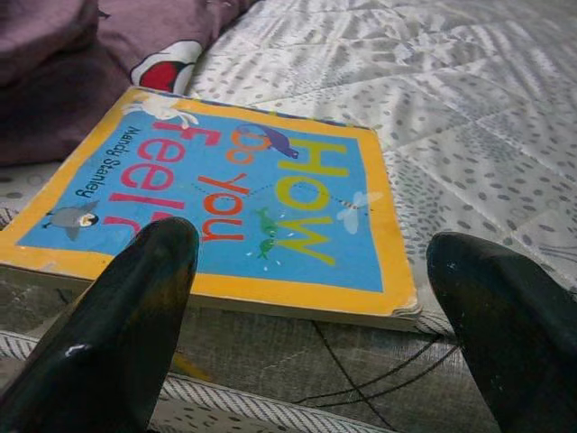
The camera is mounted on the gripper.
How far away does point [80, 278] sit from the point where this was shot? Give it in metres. 0.152 m
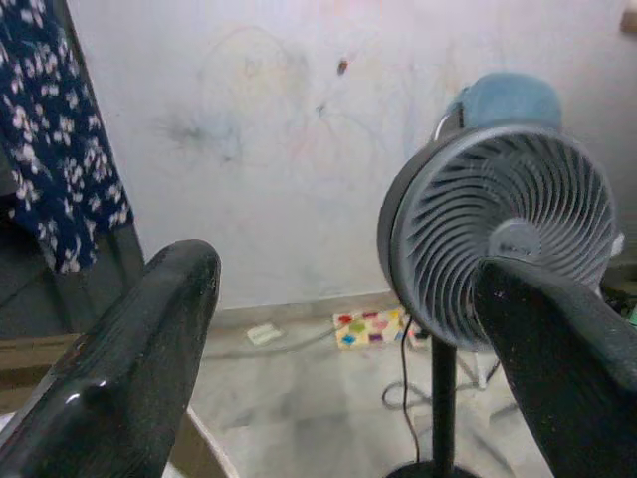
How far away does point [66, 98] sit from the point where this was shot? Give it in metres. 0.934 m
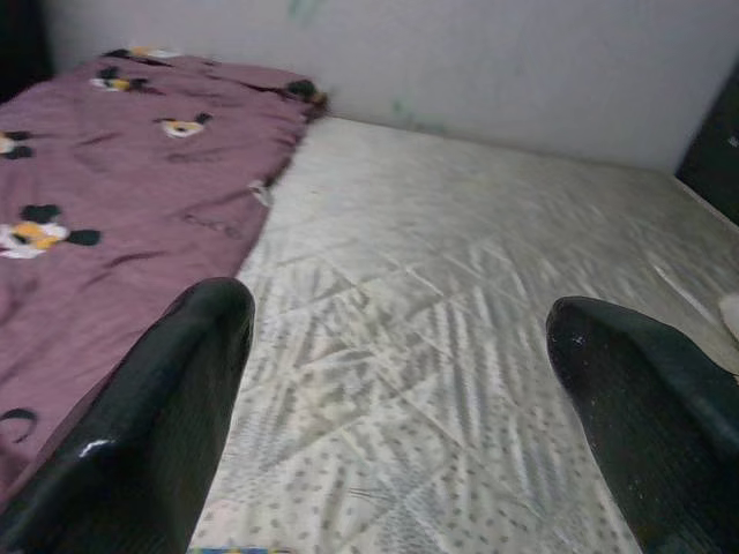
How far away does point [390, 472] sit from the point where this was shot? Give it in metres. 0.466 m
